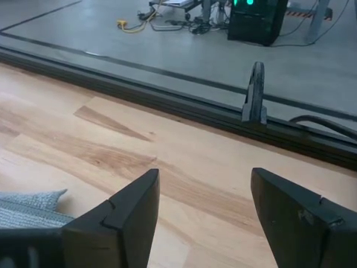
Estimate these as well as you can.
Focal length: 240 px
Question: For the log: distance between the short upright bracket at (256, 92) and the dark metal frame rail at (167, 101)? I need it in millimetres. Number only.
Answer: 97

Question: What's the distance to the dark metal frame rail at (167, 101) from the camera position? I need it in millimetres. Number only.
Answer: 276

Question: What distance is the short upright bracket at (256, 92) from the camera at? I need it in millimetres. Number only.
Answer: 237

Question: Depth ordering question: the striped plank tabletop at (93, 149) in front of the spot at pixel (285, 110) relative to the camera? Write 1 for yes and 0 for no.
Answer: 1

Question: Distance of the spot at pixel (80, 46) from the lens? I need it in millimetres. Number only.
Answer: 2481

Question: The spot at pixel (34, 117) is how far from the camera? I need it in millimetres. Number only.
Answer: 274

Question: Which is farther away in this picture, the spot at pixel (344, 145) or the spot at pixel (7, 210)?
Answer: spot at pixel (344, 145)

